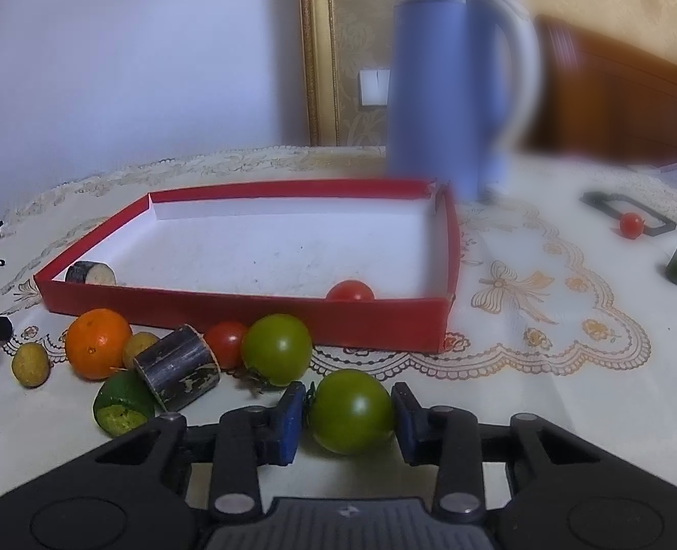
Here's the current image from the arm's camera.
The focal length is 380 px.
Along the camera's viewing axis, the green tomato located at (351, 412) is 11.8 cm out.
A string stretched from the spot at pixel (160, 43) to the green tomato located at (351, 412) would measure 107.5 cm.
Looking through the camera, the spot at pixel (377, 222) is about 33.3 cm away.
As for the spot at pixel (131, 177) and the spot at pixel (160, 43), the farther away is the spot at pixel (160, 43).
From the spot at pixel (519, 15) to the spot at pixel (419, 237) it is 23.4 cm.
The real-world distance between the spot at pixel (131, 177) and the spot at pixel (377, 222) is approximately 52.1 cm.
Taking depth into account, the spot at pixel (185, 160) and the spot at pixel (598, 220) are 68.4 cm apart.
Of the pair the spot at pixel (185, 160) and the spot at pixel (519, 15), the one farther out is the spot at pixel (185, 160).
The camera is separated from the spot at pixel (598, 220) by 34.7 cm.
